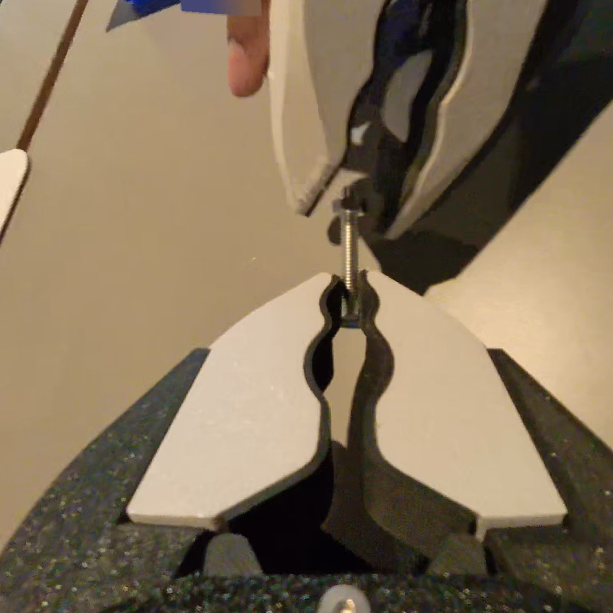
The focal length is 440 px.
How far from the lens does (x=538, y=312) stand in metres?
0.14

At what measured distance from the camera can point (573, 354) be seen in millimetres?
133

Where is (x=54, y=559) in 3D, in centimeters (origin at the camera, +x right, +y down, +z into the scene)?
(-3.3, 3.4, 6.1)

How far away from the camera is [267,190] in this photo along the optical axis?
22.9cm

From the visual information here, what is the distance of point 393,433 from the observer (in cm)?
7.6

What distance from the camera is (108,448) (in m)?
0.08

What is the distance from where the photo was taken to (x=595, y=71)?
6.49 inches

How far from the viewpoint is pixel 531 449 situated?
0.232 feet

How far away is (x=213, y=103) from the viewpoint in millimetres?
280

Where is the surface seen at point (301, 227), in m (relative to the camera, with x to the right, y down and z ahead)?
(0.000, -0.037, 0.209)

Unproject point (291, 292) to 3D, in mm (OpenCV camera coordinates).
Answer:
(-3, -4, 119)

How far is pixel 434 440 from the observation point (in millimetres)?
74
